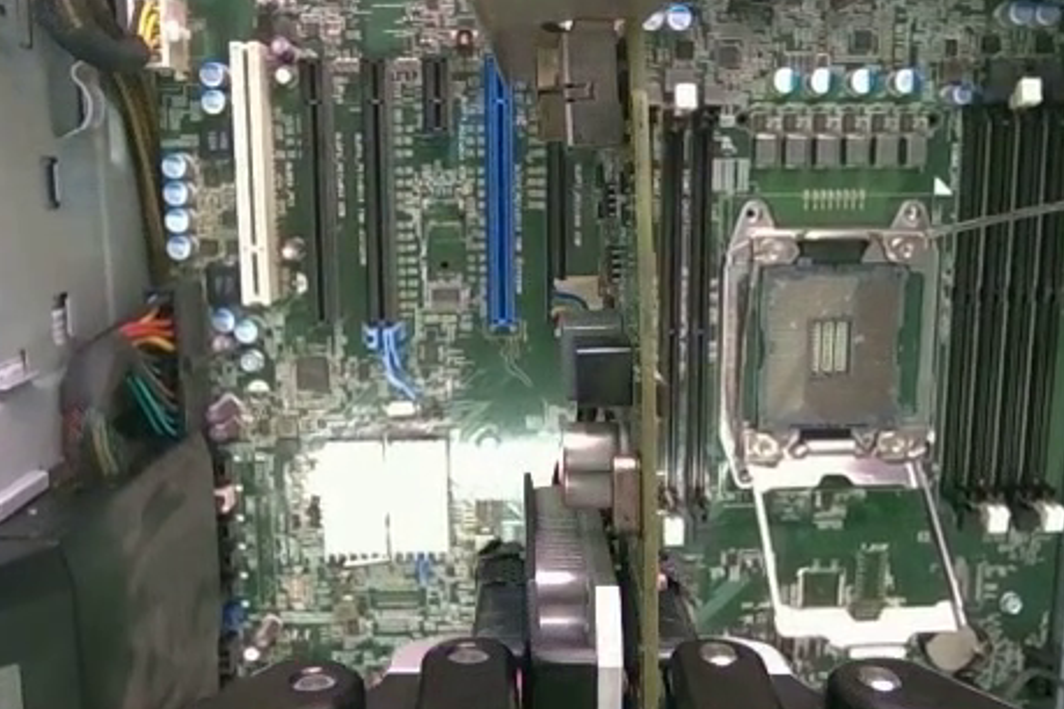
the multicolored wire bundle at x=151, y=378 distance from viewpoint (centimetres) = 28.6
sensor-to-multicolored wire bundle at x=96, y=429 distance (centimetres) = 25.2
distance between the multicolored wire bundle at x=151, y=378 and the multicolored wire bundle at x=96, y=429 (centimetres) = 3.6
